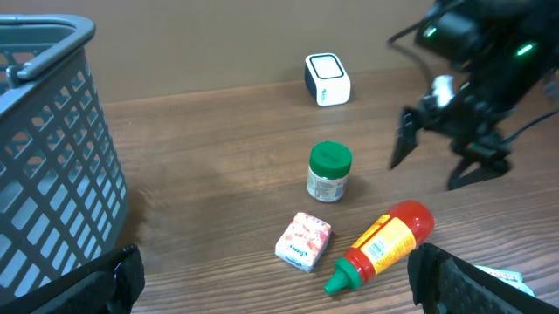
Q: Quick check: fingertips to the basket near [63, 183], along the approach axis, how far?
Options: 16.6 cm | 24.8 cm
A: 16.6 cm
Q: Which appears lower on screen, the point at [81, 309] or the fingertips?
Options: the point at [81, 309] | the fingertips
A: the point at [81, 309]
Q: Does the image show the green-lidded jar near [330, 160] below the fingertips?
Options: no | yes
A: no
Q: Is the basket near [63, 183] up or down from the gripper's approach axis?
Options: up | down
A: down
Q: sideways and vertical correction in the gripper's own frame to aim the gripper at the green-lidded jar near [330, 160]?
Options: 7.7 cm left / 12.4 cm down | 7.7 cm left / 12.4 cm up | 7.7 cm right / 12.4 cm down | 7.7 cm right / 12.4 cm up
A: 7.7 cm right / 12.4 cm down
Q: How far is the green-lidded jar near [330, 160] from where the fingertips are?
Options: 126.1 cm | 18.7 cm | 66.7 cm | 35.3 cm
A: 35.3 cm
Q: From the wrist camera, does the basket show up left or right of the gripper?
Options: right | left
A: left
